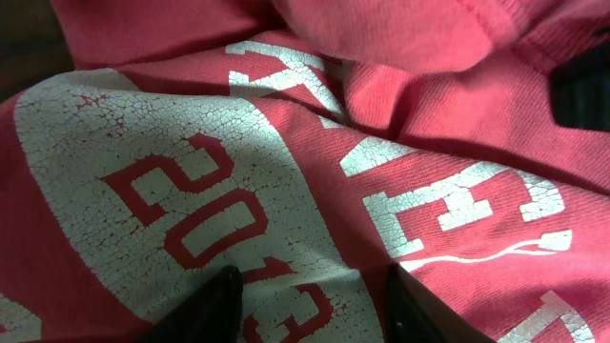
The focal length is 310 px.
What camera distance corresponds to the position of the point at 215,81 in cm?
8.3

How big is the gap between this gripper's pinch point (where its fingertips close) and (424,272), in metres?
0.037

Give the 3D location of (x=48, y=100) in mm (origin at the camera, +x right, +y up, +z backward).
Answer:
(-56, 16, -66)

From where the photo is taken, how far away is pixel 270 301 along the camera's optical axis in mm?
95

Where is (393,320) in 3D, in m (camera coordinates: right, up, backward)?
(0.024, -0.042, -0.087)

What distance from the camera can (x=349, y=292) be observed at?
9.4 centimetres

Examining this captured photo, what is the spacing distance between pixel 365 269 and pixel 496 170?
4.3 centimetres

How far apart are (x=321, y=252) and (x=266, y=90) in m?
0.047

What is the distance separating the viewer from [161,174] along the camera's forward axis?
0.251ft

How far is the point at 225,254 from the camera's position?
8.7cm

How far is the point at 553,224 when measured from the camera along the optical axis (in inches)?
2.93

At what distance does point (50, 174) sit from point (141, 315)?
41mm

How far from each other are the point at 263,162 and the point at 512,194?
6.1 cm

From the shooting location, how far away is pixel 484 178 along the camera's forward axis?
0.073 metres

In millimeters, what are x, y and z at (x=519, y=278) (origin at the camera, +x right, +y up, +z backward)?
(69, -35, -100)

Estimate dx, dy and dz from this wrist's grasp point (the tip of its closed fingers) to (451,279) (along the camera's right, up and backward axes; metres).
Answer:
(0.047, 0.000, -0.003)

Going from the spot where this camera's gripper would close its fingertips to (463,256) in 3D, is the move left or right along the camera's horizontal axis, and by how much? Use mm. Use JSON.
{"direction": "right", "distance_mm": 45}

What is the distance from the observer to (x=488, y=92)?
85 millimetres

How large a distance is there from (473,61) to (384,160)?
0.035 metres

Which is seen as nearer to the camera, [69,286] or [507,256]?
[69,286]

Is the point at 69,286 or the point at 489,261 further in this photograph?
the point at 489,261

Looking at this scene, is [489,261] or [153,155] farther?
[489,261]

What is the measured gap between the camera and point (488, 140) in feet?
0.287
